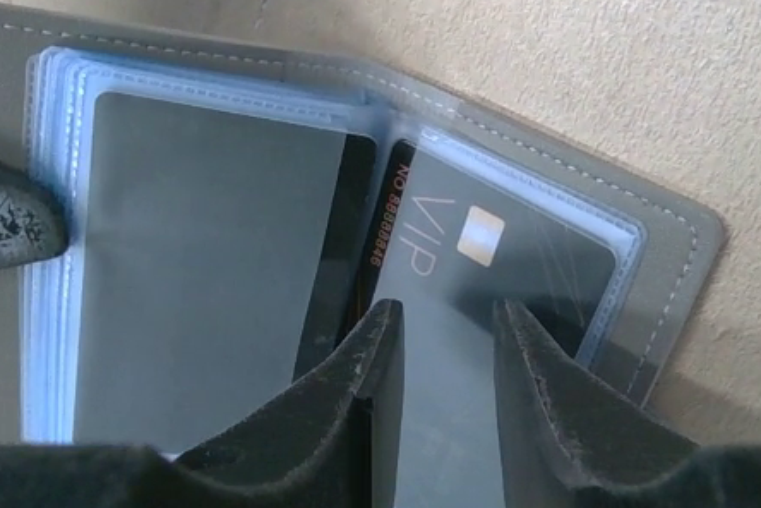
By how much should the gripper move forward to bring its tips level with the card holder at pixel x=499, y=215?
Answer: 1.6cm
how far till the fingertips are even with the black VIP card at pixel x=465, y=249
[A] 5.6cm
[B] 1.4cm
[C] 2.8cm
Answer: [B]
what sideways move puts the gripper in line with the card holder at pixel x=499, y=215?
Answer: right: 1.0cm
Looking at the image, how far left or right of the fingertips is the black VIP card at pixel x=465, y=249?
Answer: right: 0.4cm
